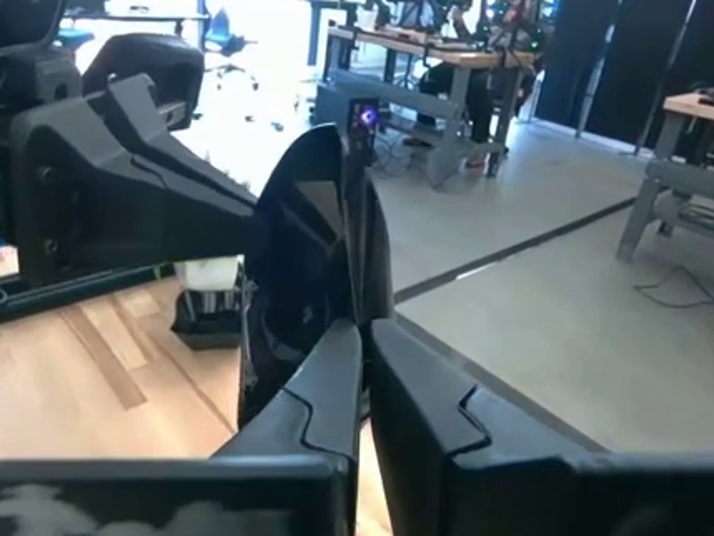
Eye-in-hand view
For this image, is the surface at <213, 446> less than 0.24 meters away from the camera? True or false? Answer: False
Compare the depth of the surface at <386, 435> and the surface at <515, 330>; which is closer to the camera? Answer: The surface at <386, 435>
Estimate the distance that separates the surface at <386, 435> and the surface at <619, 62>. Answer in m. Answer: Approx. 5.28 meters
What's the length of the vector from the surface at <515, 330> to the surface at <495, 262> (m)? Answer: Approx. 0.59 meters
